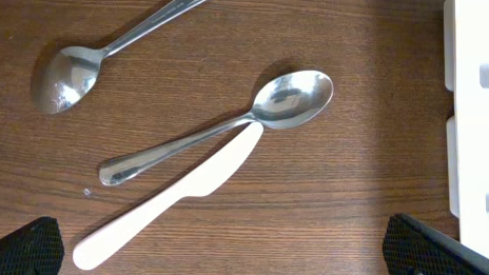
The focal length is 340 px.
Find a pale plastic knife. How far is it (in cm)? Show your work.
Pixel: (103, 242)
Edges: (76, 264), (258, 139)
Size in pixels = sqrt((258 - 76)^2 + (264 - 139)^2) = 221 px
True size: about 17.1 cm
Depth = focal length * true size / size in pixels = 340 * 17.1 / 221 = 26.3 cm
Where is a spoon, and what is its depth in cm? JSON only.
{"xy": [295, 95], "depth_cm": 27.8}
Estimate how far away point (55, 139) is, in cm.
27.2
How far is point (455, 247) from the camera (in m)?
0.072
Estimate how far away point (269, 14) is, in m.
0.290
